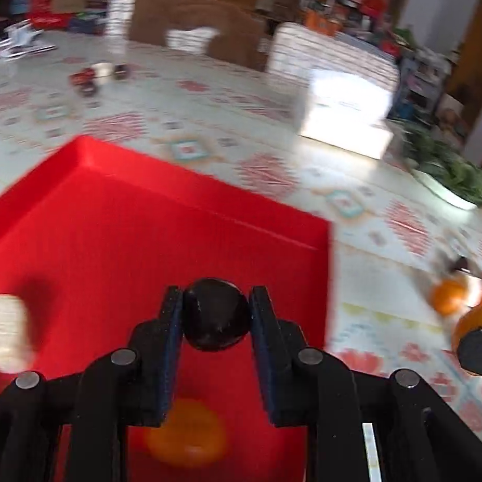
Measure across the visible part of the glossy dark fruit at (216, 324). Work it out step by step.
True size: about 2.7 cm
Edges: (216, 278), (216, 352)
Size in the image = 352 - 278 = 74 px
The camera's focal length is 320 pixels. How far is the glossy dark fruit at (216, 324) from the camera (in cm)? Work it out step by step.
Depth = focal length * true size / size in the image = 320 * 2.7 / 74 = 11.7 cm
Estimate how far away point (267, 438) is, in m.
0.143
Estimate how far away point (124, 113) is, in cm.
38.4
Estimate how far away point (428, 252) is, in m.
0.312
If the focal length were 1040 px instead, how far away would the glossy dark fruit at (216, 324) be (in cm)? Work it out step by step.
Depth = focal length * true size / size in the image = 1040 * 2.7 / 74 = 37.9 cm
